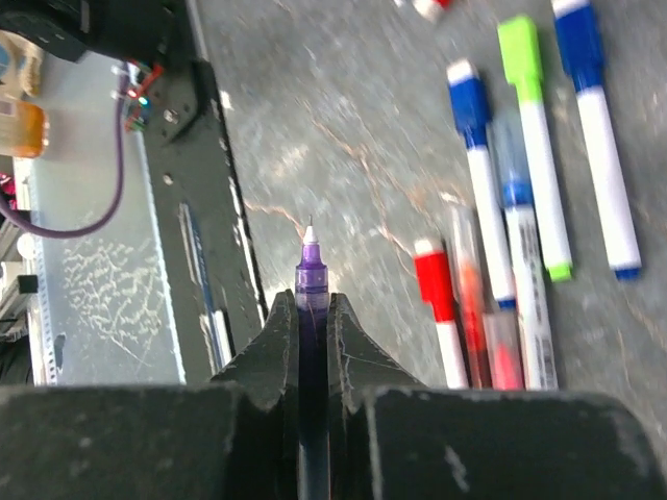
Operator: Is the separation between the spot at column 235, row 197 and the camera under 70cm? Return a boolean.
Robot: True
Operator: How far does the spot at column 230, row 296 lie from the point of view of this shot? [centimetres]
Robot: Approx. 33.9cm.
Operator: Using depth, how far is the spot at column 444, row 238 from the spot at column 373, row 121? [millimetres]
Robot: Approx. 78mm.
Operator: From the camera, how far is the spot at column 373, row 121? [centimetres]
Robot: Approx. 25.0cm.
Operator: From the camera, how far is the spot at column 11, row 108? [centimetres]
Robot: Approx. 59.4cm.
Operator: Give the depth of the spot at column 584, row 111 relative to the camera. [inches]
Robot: Approx. 6.8in.
